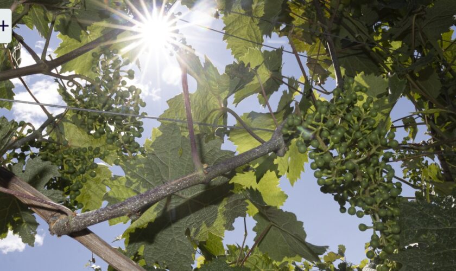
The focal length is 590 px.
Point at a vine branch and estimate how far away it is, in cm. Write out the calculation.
Location: (167, 188)
Endpoints: (53, 232), (284, 143)
Size in the image = sqrt((284 - 53)^2 + (232 - 143)^2) = 248 px
True size: about 21.6 cm
Depth = focal length * true size / size in the image = 590 * 21.6 / 248 = 51.4 cm
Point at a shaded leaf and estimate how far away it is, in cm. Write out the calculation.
Location: (282, 233)
Endpoints: (249, 199), (317, 260)
Size in the image = sqrt((317 - 249)^2 + (260 - 199)^2) = 91 px
True size: about 11.2 cm
Depth = focal length * true size / size in the image = 590 * 11.2 / 91 = 72.6 cm
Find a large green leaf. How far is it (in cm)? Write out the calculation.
Location: (202, 96)
Endpoints: (187, 134), (213, 65)
Size in the image = sqrt((213 - 187)^2 + (134 - 65)^2) = 74 px
True size: about 9.9 cm
Depth = focal length * true size / size in the image = 590 * 9.9 / 74 = 78.9 cm
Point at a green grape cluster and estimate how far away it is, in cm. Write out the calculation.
Location: (353, 159)
Endpoints: (325, 101), (392, 252)
Size in the image = sqrt((392 - 325)^2 + (252 - 101)^2) = 165 px
True size: about 16.5 cm
Depth = focal length * true size / size in the image = 590 * 16.5 / 165 = 59.0 cm
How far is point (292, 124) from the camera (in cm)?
58.7
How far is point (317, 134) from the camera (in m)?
0.585
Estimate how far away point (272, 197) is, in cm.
78.9
